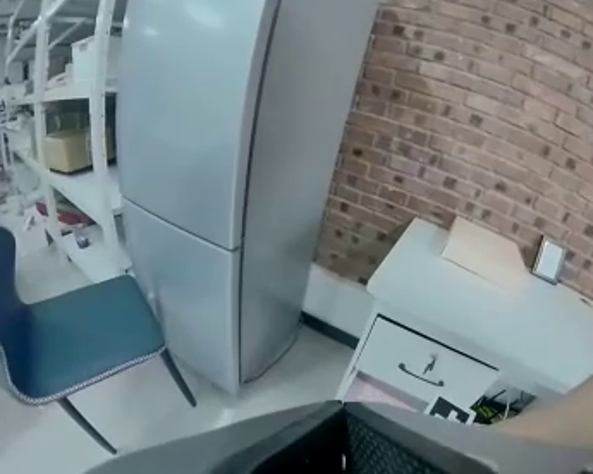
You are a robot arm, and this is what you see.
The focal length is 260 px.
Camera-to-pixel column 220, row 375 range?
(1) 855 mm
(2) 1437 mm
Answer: (1)
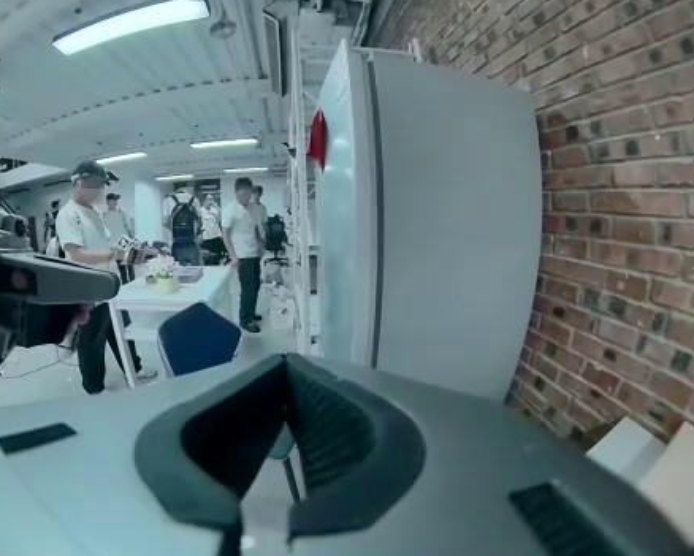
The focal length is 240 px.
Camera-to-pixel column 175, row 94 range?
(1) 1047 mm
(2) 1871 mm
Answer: (2)
